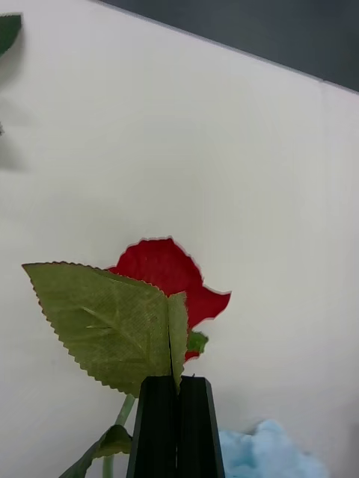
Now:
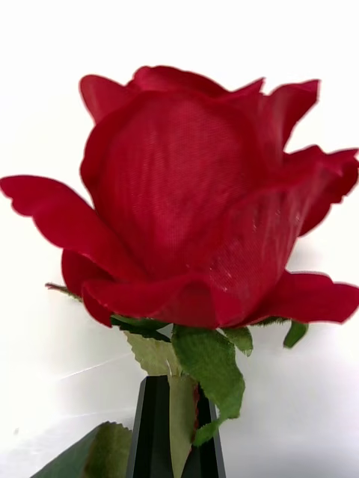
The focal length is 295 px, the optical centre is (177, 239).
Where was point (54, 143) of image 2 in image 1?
[86, 222]
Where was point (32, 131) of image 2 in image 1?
[75, 213]
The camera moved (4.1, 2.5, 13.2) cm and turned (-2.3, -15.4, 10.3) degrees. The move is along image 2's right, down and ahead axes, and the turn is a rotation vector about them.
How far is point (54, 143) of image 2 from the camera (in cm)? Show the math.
In image 1: (86, 222)
Lens distortion: small
Corrected for the turn = (86, 222) rotated by (2.3, 15.4, -10.3) degrees = (165, 220)
Disparity in x = 165 - 54 = 111 px
Pixels from centre = 165 - 177 = -12 px
Depth = (focal length * move right - pixels from centre * move ahead) / disparity = (295 * 4.1 - (-12) * 13.2) / 111 = (1209.5 - (-158.4)) / 111 = 1367.9 / 111 = 12.3 cm
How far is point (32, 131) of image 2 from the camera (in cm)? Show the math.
In image 1: (75, 213)
Lens distortion: small
Corrected for the turn = (75, 213) rotated by (2.3, 15.4, -10.3) degrees = (154, 214)
Disparity in x = 154 - 32 = 122 px
Pixels from centre = 154 - 177 = -23 px
Depth = (focal length * move right - pixels from centre * move ahead) / disparity = (295 * 4.1 - (-23) * 13.2) / 122 = (1209.5 - (-303.6)) / 122 = 1513.1 / 122 = 12.4 cm
